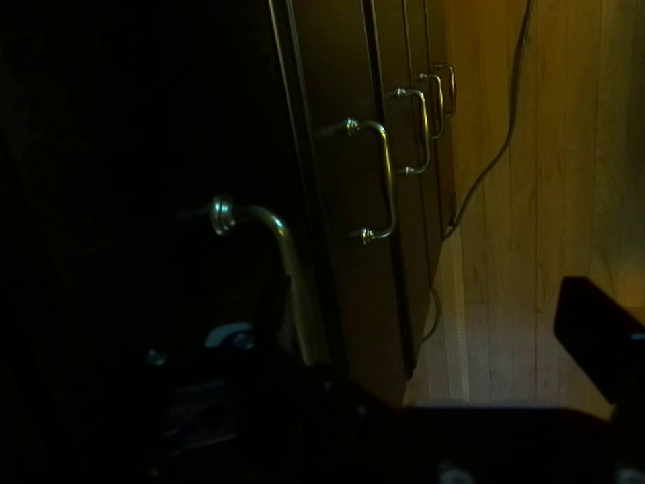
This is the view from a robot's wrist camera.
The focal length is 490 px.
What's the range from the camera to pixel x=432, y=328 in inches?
approximately 58.2 inches
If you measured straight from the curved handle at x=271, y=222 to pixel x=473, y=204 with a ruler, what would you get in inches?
approximately 45.8 inches
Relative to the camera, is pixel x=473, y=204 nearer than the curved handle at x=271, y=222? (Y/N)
N
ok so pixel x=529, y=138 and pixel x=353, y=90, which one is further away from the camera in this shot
pixel x=529, y=138
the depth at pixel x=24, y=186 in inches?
approximately 5.6 inches
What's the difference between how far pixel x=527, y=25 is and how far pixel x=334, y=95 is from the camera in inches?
approximately 28.1 inches
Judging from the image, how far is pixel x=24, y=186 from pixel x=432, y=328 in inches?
approximately 56.2 inches
